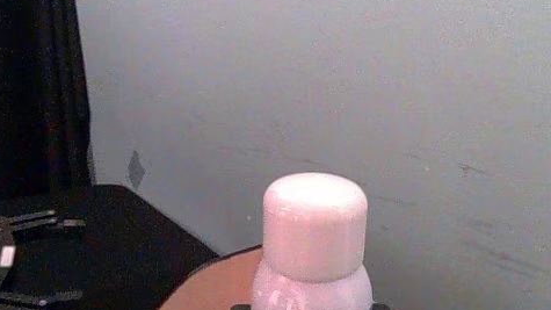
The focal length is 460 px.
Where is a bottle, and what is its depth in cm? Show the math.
Pixel: (312, 298)
Endpoints: (253, 297), (371, 297)
Span in pixels = 371 − 253 = 118 px
Physical span ≈ 3.7 cm
Depth = focal length × physical span / span in pixels = 460 × 3.7 / 118 = 14.4 cm
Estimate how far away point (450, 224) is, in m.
0.37
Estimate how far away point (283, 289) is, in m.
0.14
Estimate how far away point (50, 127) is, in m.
0.91
